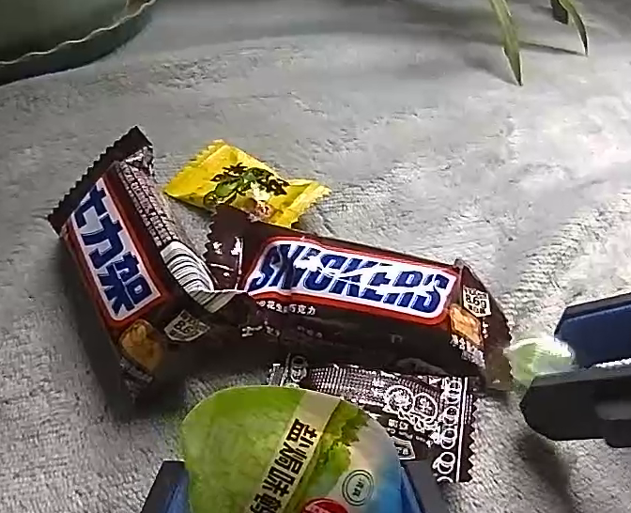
depth order the point at (200, 377) vs the point at (296, 490) - farther: point at (200, 377)
real distance the point at (115, 474) to the point at (525, 389) (cm): 10.0
the point at (346, 232) z distance from camera (cm): 17.5
farther of the point at (594, 293) and the point at (424, 55): point at (424, 55)
the point at (115, 474) distance to camera (cm): 11.6
